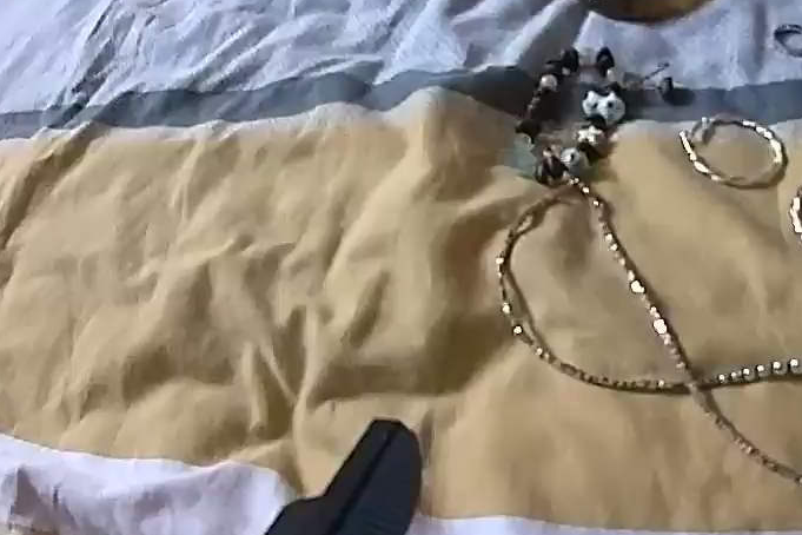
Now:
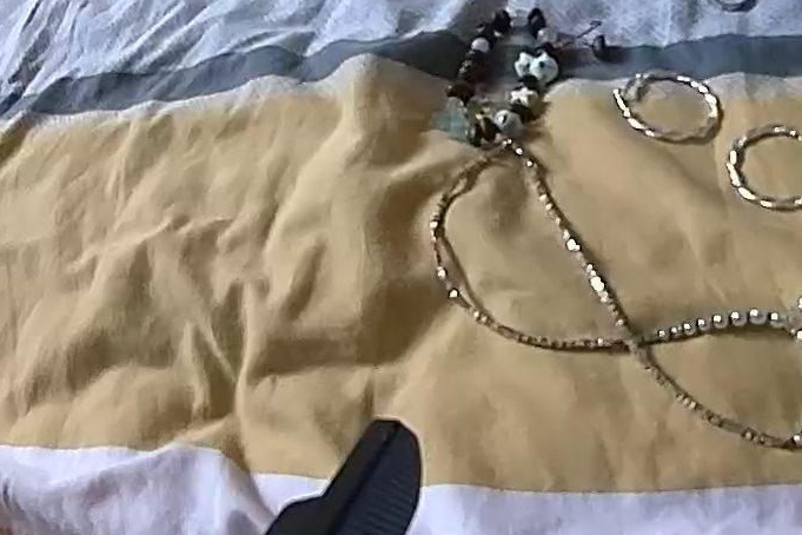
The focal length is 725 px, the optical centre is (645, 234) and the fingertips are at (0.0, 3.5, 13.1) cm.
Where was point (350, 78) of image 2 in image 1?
[418, 110]
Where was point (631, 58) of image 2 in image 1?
[698, 101]
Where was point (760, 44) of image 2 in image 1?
out of view
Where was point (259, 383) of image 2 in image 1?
[319, 407]
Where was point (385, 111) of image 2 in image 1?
[454, 145]
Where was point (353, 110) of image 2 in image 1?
[422, 142]
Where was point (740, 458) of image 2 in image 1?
[793, 503]
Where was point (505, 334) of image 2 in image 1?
[567, 371]
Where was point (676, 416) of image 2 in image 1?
[732, 459]
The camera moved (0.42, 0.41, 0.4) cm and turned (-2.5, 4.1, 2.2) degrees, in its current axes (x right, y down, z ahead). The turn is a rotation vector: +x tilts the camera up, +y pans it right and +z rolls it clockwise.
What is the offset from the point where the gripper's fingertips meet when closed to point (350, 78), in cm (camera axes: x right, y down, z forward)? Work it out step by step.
Match in image 1: (418, 110)
Lens distortion: too large to triangulate
Depth by eye ≈ 27.7 cm
Right of the camera ≈ -12.2 cm
Down from the camera ≈ -6.4 cm
Offset = (right, down, depth) − fingertips = (-12.2, -6.4, 27.7) − (0.0, 3.5, 13.1) = (-12.2, -9.9, 14.6) cm
If I closed now, would that point be between the fingertips? no
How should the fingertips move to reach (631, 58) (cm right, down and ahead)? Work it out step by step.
Match in image 1: (698, 101)
Lens distortion: small
Corrected for the turn = (698, 101) rotated by (2.5, -4.1, -2.2) degrees = (640, 67)
Parallax in x = 640 − 631 = 9 px, too small to triangulate
Depth by eye ≈ 30.6 cm
Right of the camera ≈ -0.6 cm
Down from the camera ≈ -7.6 cm
Offset = (right, down, depth) − fingertips = (-0.6, -7.6, 30.6) − (0.0, 3.5, 13.1) = (-0.6, -11.1, 17.5) cm
If I closed now, would that point be between the fingertips? no
